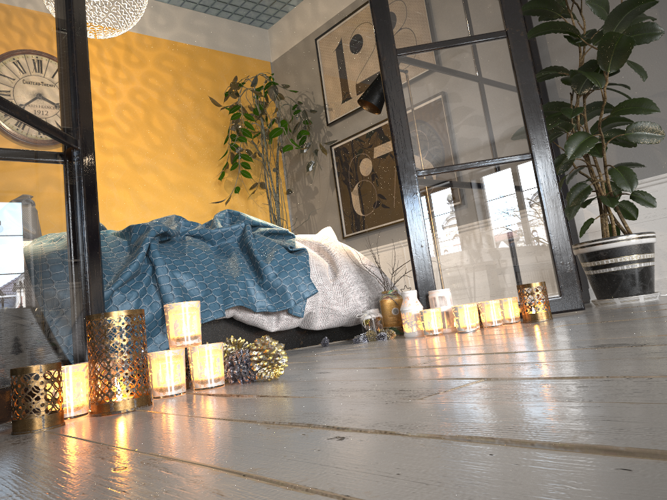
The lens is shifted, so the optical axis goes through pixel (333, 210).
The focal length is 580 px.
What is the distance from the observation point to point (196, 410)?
3.19ft

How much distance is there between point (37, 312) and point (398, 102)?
5.54ft

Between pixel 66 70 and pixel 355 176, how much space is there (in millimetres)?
3265

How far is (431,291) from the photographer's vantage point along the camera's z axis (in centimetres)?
221

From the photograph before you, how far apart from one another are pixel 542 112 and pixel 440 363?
62.4 inches

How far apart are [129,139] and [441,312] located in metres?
3.23

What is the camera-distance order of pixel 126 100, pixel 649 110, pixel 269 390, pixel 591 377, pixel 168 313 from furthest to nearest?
pixel 126 100
pixel 649 110
pixel 168 313
pixel 269 390
pixel 591 377

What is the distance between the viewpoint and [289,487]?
446mm

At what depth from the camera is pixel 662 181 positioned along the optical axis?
2.93 meters

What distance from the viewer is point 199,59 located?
512cm

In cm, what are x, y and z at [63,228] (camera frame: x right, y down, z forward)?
(-66, 4, 140)

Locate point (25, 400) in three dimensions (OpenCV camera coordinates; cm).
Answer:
(-55, 34, 103)

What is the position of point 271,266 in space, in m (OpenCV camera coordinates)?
(-0.26, 0.23, 2.37)

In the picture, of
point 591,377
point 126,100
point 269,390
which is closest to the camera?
point 591,377

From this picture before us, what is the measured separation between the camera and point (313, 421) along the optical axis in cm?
69

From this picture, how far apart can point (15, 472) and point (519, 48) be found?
237 cm

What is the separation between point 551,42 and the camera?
11.2 feet

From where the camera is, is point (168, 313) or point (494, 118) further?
point (494, 118)

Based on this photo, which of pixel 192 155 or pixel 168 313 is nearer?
pixel 168 313

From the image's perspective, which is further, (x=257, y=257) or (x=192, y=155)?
(x=192, y=155)

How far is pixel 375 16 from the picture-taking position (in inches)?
101

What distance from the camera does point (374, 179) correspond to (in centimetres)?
451

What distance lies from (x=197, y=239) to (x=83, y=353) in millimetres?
1040
